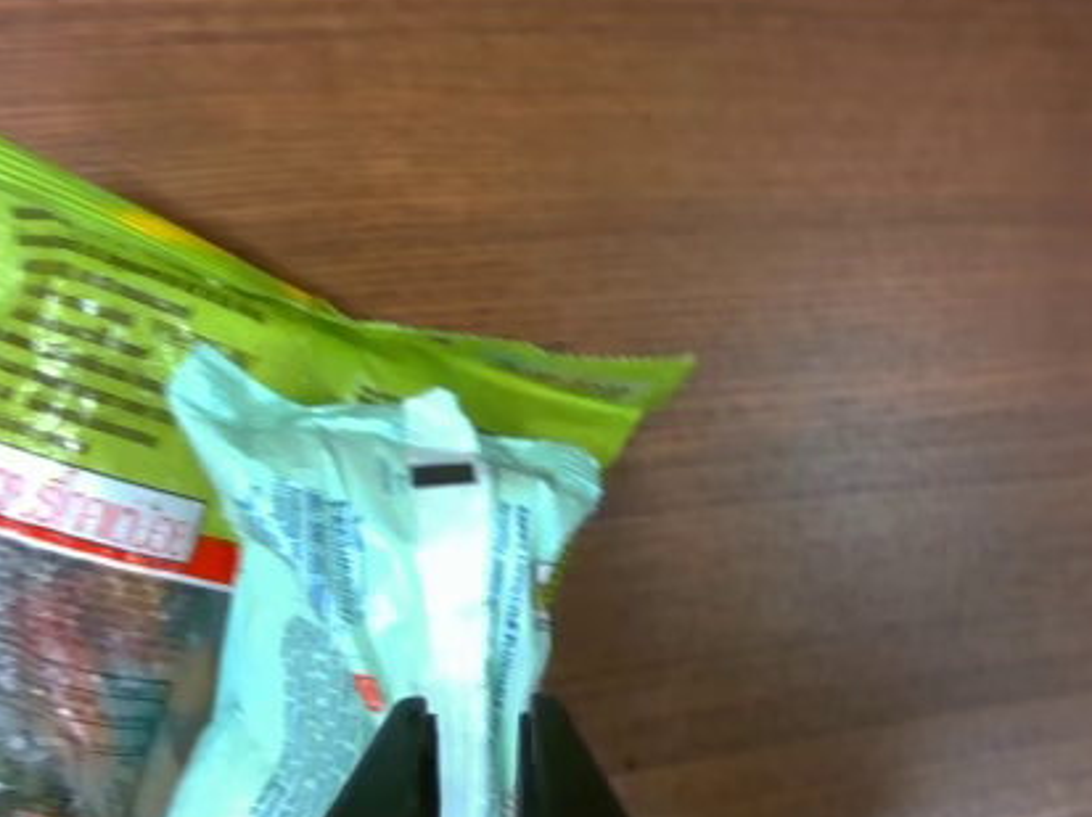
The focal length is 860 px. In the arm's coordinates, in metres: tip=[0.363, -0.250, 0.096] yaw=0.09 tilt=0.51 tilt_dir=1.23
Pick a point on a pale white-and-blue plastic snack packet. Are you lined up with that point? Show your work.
Pale white-and-blue plastic snack packet: at (408, 516)
Spot straight below the gripper: (475, 743)
Offset right in the image ≈ -0.004 m
Offset up in the image ≈ 0.022 m
Image right, in the arm's axes = (cos(yaw), sin(yaw)) = (cos(0.09), sin(0.09)) = (0.996, 0.090)
Image up, in the arm's axes = (-sin(yaw), cos(yaw)) = (-0.090, 0.996)
Move = offset right * image right + offset up * image up = -0.004 * (0.996, 0.090) + 0.022 * (-0.090, 0.996) = (-0.006, 0.022) m
Target = tip + move = (0.363, -0.250) + (-0.006, 0.022) = (0.357, -0.228) m
Distance to move = sqrt((-0.006)^2 + 0.022^2) = 0.023 m
Lined up (within 0.02 m)? 0.023 >= 0.02, so no
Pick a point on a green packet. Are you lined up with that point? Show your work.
Green packet: at (38, 686)
Spot straight below the gripper: (475, 743)
Offset right in the image ≈ -0.064 m
Offset up in the image ≈ -0.011 m (as if seen from straight overhead; perspective puts the point's pixel above the landing spot)
Image right, in the arm's axes = (cos(yaw), sin(yaw)) = (cos(0.09), sin(0.09)) = (0.996, 0.090)
Image up, in the arm's axes = (-sin(yaw), cos(yaw)) = (-0.090, 0.996)
Move = offset right * image right + offset up * image up = -0.064 * (0.996, 0.090) + (-0.011) * (-0.090, 0.996) = (-0.063, -0.017) m
Target = tip + move = (0.363, -0.250) + (-0.063, -0.017) = (0.300, -0.267) m
Distance to move = sqrt((-0.063)^2 + (-0.017)^2) = 0.065 m
Lined up (within 0.02 m)? 0.065 >= 0.02, so no
